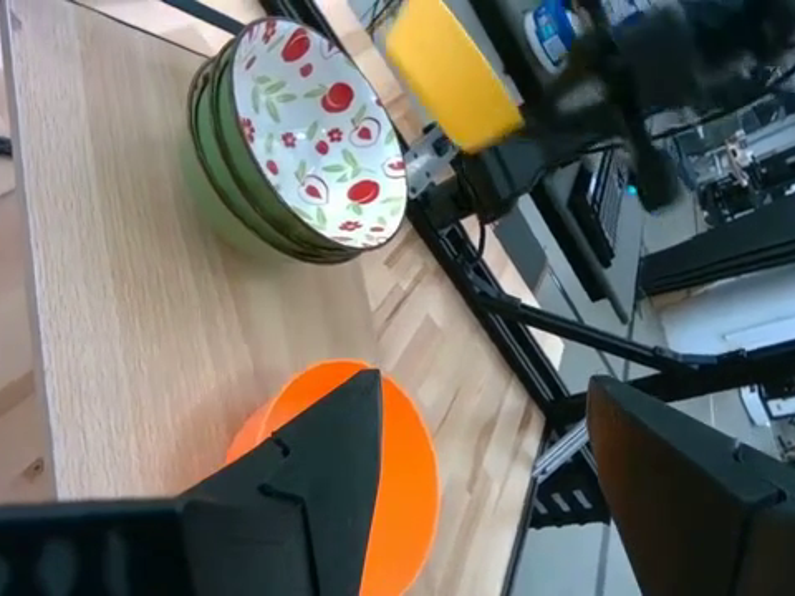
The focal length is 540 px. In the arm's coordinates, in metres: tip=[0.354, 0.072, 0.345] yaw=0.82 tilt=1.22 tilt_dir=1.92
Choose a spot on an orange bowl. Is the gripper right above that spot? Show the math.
Orange bowl: at (408, 490)
Where the gripper would land: (82, 542)
Offset right in the image ≈ 0.144 m
Offset up in the image ≈ 0.048 m
Image right, in the arm's axes = (cos(yaw), sin(yaw)) = (cos(0.82), sin(0.82)) = (0.682, 0.731)
Image up, in the arm's axes = (-sin(yaw), cos(yaw)) = (-0.731, 0.682)
Move = offset right * image right + offset up * image up = 0.144 * (0.682, 0.731) + 0.048 * (-0.731, 0.682) = (0.063, 0.138) m
Target = tip + move = (0.354, 0.072) + (0.063, 0.138) = (0.417, 0.210) m
Distance to move = sqrt(0.063^2 + 0.138^2) = 0.152 m
Lined up (within 0.02 m)? 0.152 >= 0.02, so no
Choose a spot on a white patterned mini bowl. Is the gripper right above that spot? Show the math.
White patterned mini bowl: at (315, 123)
Where the gripper would land: (82, 542)
Offset right in the image ≈ 0.012 m
Offset up in the image ≈ 0.217 m
Image right, in the arm's axes = (cos(yaw), sin(yaw)) = (cos(0.82), sin(0.82)) = (0.682, 0.731)
Image up, in the arm's axes = (-sin(yaw), cos(yaw)) = (-0.731, 0.682)
Move = offset right * image right + offset up * image up = 0.012 * (0.682, 0.731) + 0.217 * (-0.731, 0.682) = (-0.150, 0.157) m
Target = tip + move = (0.354, 0.072) + (-0.150, 0.157) = (0.204, 0.229) m
Distance to move = sqrt((-0.150)^2 + 0.157^2) = 0.217 m
Lined up (within 0.02 m)? 0.217 >= 0.02, so no
